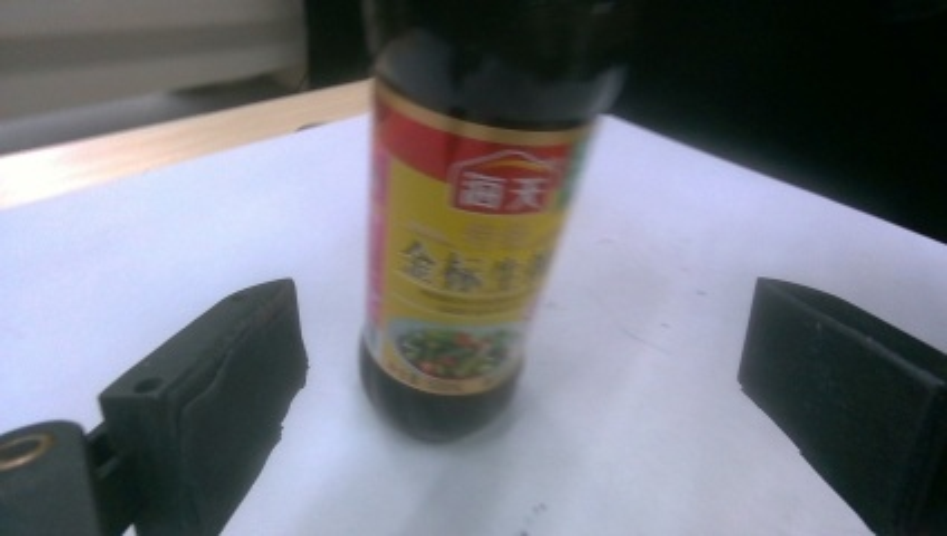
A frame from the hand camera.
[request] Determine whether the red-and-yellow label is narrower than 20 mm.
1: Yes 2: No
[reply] 2
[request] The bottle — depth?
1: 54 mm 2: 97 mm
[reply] 2
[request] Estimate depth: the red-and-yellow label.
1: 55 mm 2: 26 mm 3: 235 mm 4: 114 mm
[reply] 4
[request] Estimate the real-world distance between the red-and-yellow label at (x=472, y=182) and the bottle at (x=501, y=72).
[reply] 26 mm.
